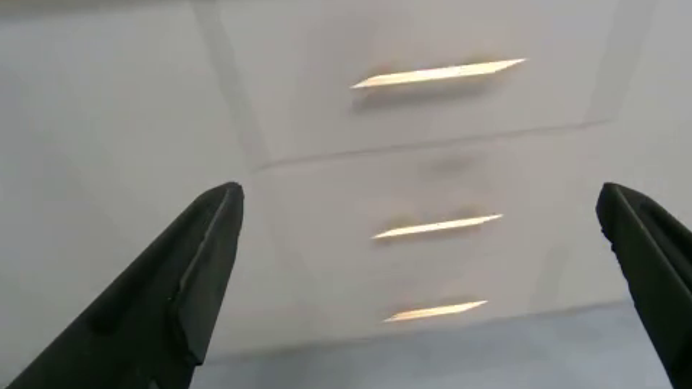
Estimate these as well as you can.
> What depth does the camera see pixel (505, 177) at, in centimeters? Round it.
roughly 59 cm
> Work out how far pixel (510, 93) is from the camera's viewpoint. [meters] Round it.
roughly 0.50 m
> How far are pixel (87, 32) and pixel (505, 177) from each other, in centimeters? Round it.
roughly 47 cm
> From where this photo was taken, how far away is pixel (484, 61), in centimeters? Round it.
roughly 47 cm
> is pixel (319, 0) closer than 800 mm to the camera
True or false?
true
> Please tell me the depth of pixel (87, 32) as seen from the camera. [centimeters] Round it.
roughly 42 cm
